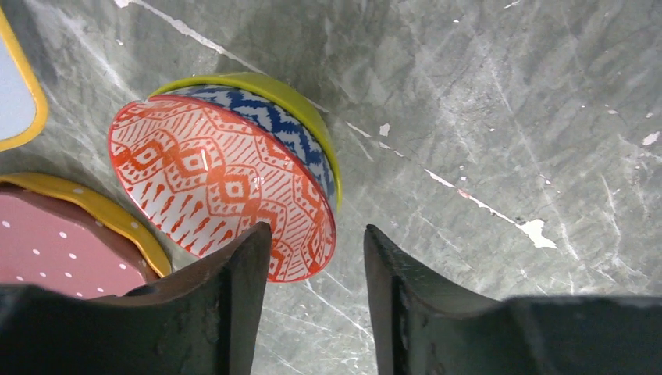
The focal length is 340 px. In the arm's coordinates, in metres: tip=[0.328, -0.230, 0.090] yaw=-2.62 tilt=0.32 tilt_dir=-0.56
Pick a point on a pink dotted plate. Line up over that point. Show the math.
Pink dotted plate: pixel (65, 254)
Where the gripper would land: (340, 146)
Error right in the image ≈ -0.234 m
Error up in the image ≈ -0.115 m
Image right, in the arm's axes = (cos(yaw), sin(yaw)) = (cos(-2.62), sin(-2.62)) = (-0.867, -0.498)
Image up, in the arm's axes = (-sin(yaw), cos(yaw)) = (0.498, -0.867)
Move = error right * image right + error up * image up = -0.234 * (-0.867, -0.498) + (-0.115) * (0.498, -0.867) = (0.146, 0.216) m
Goal = tip + move = (0.328, -0.230) + (0.146, 0.216) = (0.474, -0.014) m
Distance to move = sqrt(0.146^2 + 0.216^2) = 0.261 m
Lined up already (within 0.02 m)? 0.261 >= 0.02, so no
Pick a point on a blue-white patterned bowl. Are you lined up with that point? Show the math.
Blue-white patterned bowl: pixel (258, 109)
Where the gripper would land: (340, 146)
Error right in the image ≈ -0.023 m
Error up in the image ≈ 0.050 m
Image right, in the arm's axes = (cos(yaw), sin(yaw)) = (cos(-2.62), sin(-2.62)) = (-0.867, -0.498)
Image up, in the arm's axes = (-sin(yaw), cos(yaw)) = (0.498, -0.867)
Move = error right * image right + error up * image up = -0.023 * (-0.867, -0.498) + 0.050 * (0.498, -0.867) = (0.045, -0.032) m
Goal = tip + move = (0.328, -0.230) + (0.045, -0.032) = (0.373, -0.262) m
Distance to move = sqrt(0.045^2 + (-0.032)^2) = 0.055 m
Lined up (within 0.02 m)? 0.055 >= 0.02, so no
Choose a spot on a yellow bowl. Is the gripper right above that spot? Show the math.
Yellow bowl: pixel (51, 187)
Where the gripper would land: (340, 146)
Error right in the image ≈ -0.217 m
Error up in the image ≈ -0.046 m
Image right, in the arm's axes = (cos(yaw), sin(yaw)) = (cos(-2.62), sin(-2.62)) = (-0.867, -0.498)
Image up, in the arm's axes = (-sin(yaw), cos(yaw)) = (0.498, -0.867)
Move = error right * image right + error up * image up = -0.217 * (-0.867, -0.498) + (-0.046) * (0.498, -0.867) = (0.165, 0.148) m
Goal = tip + move = (0.328, -0.230) + (0.165, 0.148) = (0.493, -0.082) m
Distance to move = sqrt(0.165^2 + 0.148^2) = 0.222 m
Lined up (within 0.02 m)? 0.222 >= 0.02, so no
